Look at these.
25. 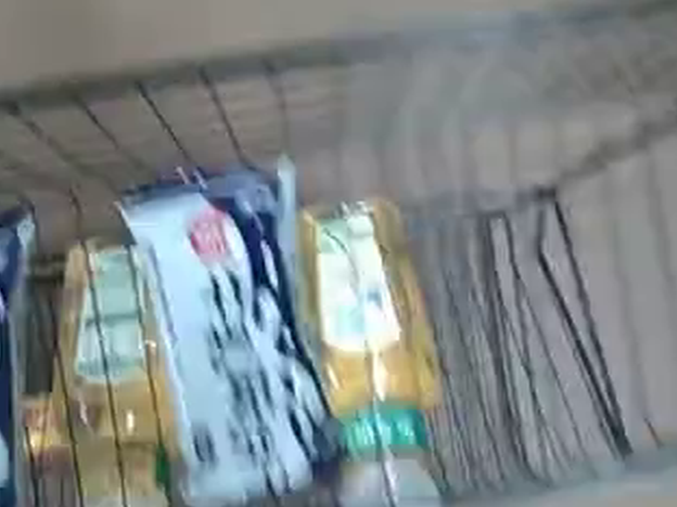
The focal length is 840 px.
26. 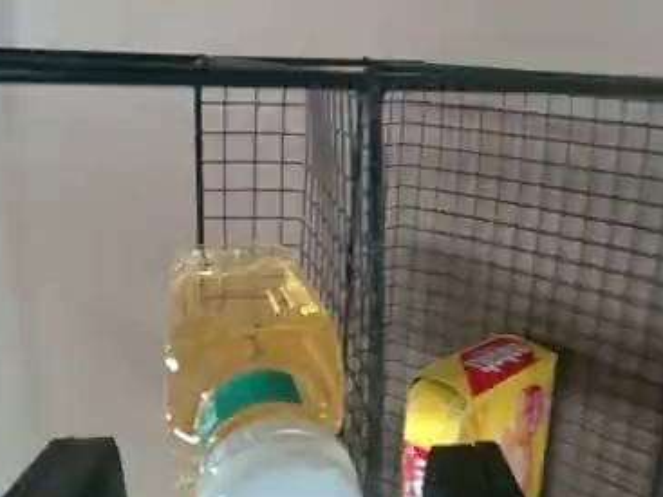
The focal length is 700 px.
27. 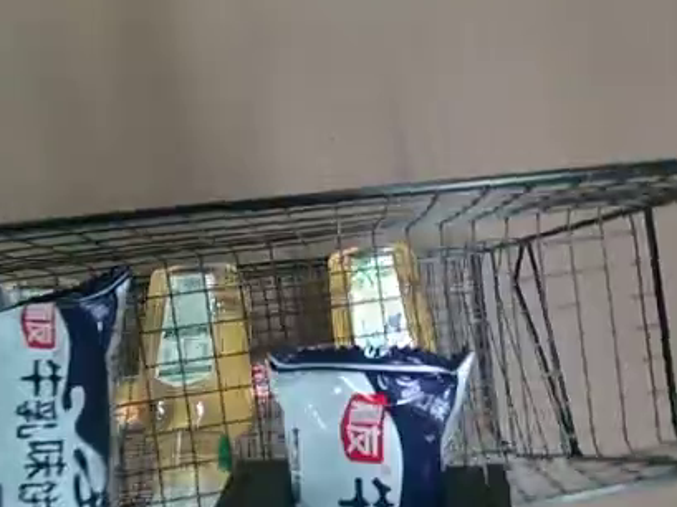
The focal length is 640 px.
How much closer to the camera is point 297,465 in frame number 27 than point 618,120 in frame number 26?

9 in

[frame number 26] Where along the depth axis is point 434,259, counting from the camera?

roughly 17 in

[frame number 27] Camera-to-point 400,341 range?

roughly 14 in

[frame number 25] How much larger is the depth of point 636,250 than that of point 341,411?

roughly 10 in

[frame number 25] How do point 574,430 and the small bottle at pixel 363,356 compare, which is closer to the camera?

the small bottle at pixel 363,356

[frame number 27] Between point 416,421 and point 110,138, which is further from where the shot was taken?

point 110,138

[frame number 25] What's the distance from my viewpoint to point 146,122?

roughly 23 in

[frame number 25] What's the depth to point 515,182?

roughly 24 in

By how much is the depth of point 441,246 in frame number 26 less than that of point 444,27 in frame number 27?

7 in

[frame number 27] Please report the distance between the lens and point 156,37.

roughly 24 in

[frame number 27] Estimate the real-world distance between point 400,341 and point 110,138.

roughly 14 in

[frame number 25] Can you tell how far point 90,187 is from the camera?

roughly 23 in

